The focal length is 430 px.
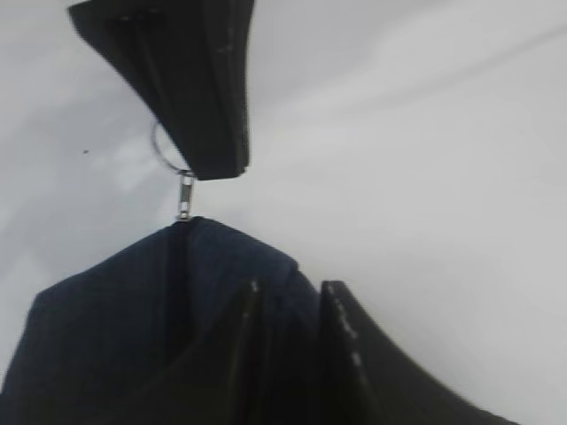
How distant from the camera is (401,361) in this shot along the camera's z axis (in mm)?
80

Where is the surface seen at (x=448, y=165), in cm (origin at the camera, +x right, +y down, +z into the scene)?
(9.9, -2.2, 26.6)

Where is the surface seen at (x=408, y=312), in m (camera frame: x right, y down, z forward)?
(0.068, 0.063, 0.244)

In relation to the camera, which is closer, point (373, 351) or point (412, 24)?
point (373, 351)

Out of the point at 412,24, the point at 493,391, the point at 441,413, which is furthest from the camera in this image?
the point at 412,24

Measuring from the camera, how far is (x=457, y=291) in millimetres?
241

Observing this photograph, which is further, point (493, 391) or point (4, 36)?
point (4, 36)

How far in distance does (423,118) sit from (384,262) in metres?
0.097

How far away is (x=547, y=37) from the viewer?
0.917 feet

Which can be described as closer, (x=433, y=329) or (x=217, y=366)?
(x=217, y=366)

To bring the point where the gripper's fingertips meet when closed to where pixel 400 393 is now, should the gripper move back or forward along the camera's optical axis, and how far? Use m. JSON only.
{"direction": "back", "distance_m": 0.051}

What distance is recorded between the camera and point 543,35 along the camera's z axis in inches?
11.05

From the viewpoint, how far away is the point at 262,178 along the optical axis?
29.7 centimetres

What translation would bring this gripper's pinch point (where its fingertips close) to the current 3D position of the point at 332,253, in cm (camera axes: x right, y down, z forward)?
(2.6, 0.0, 14.7)

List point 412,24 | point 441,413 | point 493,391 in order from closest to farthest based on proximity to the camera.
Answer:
point 441,413, point 493,391, point 412,24

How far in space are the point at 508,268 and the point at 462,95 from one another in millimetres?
112

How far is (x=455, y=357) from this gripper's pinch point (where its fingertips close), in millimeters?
150

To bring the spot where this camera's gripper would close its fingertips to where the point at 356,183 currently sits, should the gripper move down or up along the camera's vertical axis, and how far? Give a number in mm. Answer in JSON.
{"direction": "up", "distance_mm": 43}

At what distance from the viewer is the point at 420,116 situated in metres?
0.280

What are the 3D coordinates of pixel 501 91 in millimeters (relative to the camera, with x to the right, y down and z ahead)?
(134, -68, 273)

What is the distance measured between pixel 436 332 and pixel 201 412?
0.203 metres

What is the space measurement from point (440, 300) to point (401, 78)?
0.481ft

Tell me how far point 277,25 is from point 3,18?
269 mm

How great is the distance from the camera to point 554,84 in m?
0.268

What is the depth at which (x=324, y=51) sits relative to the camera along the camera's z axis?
1.032 ft

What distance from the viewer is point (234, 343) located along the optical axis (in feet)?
0.276

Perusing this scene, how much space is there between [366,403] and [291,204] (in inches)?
8.67
